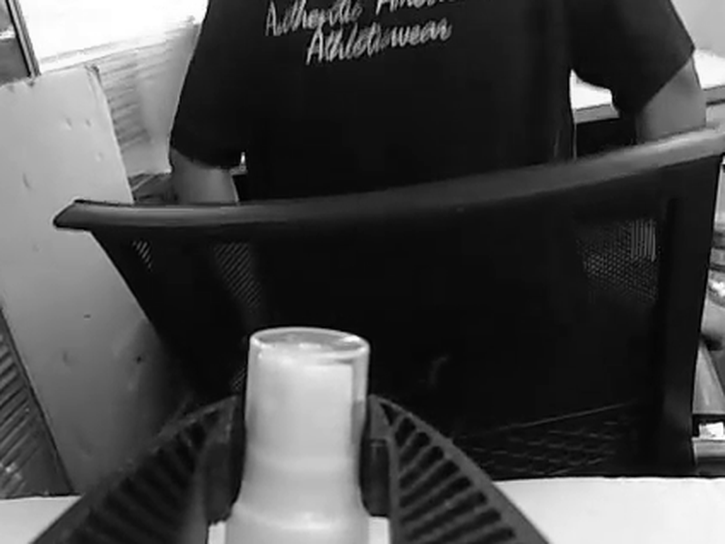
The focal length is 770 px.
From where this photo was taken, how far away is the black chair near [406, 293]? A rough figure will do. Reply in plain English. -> The camera sees the black chair near [406, 293] at a depth of 22 inches.
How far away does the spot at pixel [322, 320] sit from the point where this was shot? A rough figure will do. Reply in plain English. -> The distance between the lens and the spot at pixel [322, 320] is 23 inches.
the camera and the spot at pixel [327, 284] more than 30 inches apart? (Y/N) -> N
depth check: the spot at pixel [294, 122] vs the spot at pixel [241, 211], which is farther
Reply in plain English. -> In terms of distance to the camera, between the spot at pixel [294, 122] and the spot at pixel [241, 211] the larger belongs to the spot at pixel [294, 122].
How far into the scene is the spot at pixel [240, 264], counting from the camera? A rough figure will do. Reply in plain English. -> The camera is separated from the spot at pixel [240, 264] by 22 inches.
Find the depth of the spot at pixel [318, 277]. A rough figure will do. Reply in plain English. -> From the viewpoint of this photo, the spot at pixel [318, 277] is 22 inches away.
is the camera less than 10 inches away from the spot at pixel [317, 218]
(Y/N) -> N
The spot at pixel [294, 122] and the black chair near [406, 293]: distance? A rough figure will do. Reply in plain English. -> Measured in 3D, the distance from the spot at pixel [294, 122] to the black chair near [406, 293] is 8 inches.
